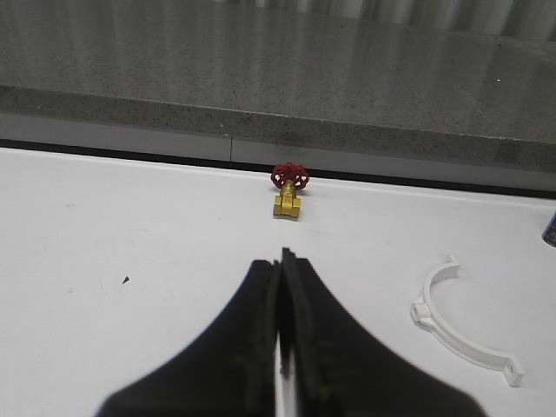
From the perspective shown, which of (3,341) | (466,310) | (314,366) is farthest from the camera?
(466,310)

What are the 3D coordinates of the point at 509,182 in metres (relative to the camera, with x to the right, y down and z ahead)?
(0.343, -0.009, 0.638)

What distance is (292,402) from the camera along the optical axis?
3.46 inches

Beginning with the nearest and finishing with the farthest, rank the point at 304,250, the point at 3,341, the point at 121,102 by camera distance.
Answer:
1. the point at 3,341
2. the point at 304,250
3. the point at 121,102

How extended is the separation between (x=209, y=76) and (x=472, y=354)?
520 millimetres

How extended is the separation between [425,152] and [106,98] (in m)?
0.449

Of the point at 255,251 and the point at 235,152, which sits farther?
the point at 235,152

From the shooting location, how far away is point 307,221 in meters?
0.557

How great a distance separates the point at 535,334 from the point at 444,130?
28.0cm

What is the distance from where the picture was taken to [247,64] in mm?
745

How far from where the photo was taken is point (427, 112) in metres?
0.642

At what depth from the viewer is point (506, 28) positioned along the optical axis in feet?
3.536

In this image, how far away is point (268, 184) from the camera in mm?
616

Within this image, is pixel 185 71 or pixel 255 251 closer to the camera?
pixel 255 251

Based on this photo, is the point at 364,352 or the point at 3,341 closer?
the point at 364,352

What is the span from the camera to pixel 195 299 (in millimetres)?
434

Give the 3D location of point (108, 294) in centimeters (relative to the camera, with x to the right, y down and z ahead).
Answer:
(-17.0, 10.6, 42.8)

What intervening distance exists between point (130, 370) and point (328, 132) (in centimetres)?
38.4

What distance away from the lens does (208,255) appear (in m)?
0.487

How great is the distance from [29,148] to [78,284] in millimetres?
300

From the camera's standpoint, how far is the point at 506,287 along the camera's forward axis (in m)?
0.490

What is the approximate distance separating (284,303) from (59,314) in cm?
36.8

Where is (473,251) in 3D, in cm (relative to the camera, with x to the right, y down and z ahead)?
(24.3, 7.8, 53.6)
